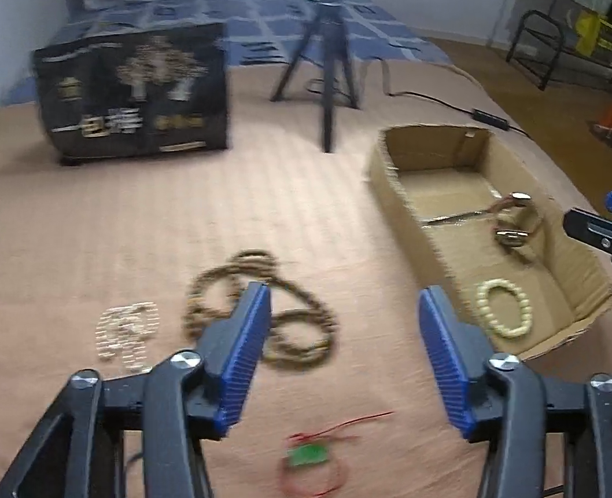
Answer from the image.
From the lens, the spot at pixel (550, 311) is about 11.5 inches away.
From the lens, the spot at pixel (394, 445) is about 8.9 inches away.
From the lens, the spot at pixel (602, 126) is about 47.0 inches away.
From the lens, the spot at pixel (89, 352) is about 9.6 inches away.
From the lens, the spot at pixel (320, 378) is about 10.1 inches away.
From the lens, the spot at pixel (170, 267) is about 11.9 inches away.
